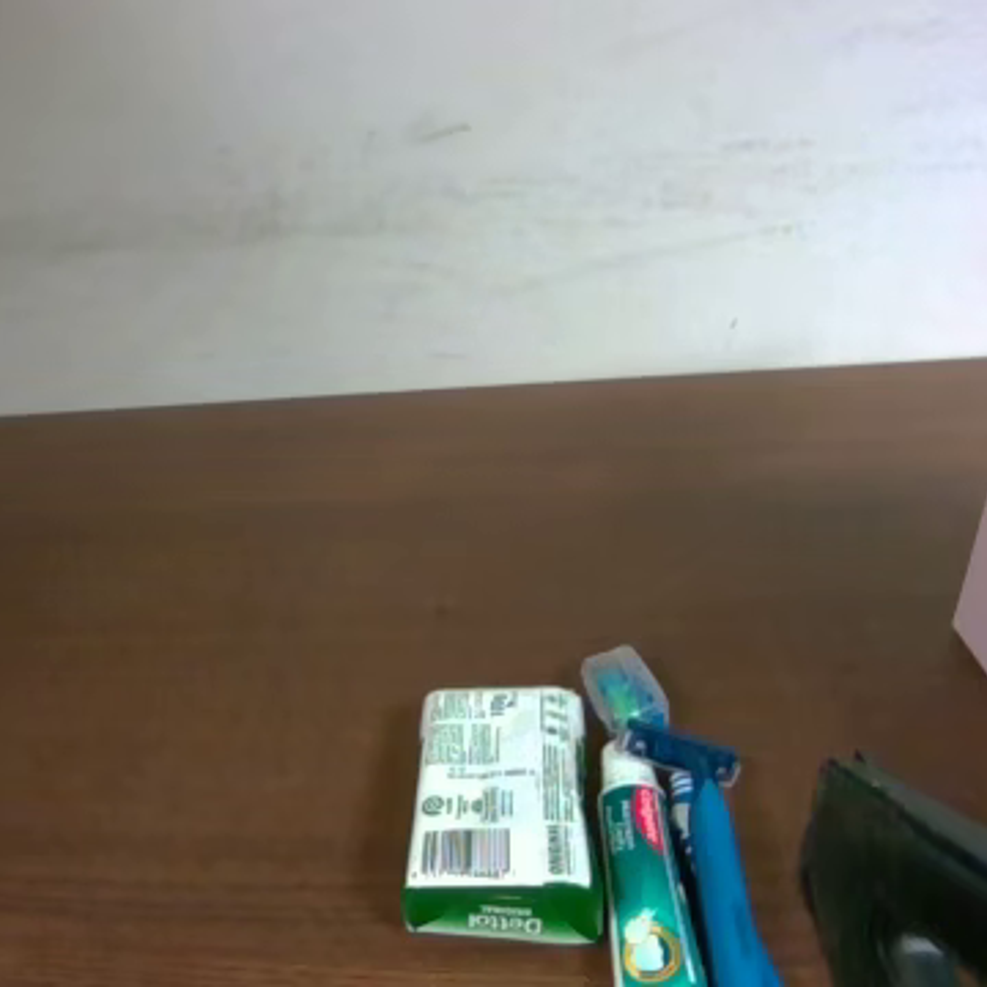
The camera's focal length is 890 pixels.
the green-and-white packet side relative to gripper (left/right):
right
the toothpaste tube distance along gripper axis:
10.8 centimetres
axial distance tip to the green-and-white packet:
12.5 centimetres
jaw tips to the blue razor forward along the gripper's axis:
12.0 centimetres
